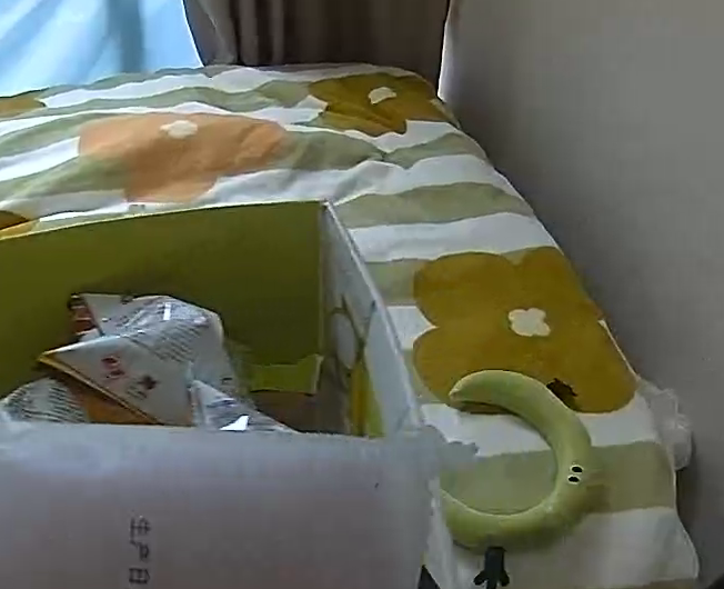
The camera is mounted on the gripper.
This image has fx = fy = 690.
Question: How far is the point at (x=350, y=280) from me, looking through this camera (cm)? Answer in JSON.
Answer: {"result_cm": 33.5}

Question: How far is the point at (x=600, y=551) from me, looking through this camera (cm)? Answer in JSON.
Answer: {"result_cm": 58.2}

Question: How far is the point at (x=559, y=192) from me, looking through this camera (cm)? Answer in JSON.
Answer: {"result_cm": 110.8}

Question: How far is the point at (x=205, y=20) from me, looking through this camera (cm)? Answer in JSON.
Answer: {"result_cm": 132.6}

Question: How far is the point at (x=282, y=156) from me, looking through this camera (cm)? Answer in JSON.
Answer: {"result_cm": 97.5}

Question: How far is the point at (x=567, y=543) from me, looking through this camera (cm)? Answer in JSON.
Answer: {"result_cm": 58.0}

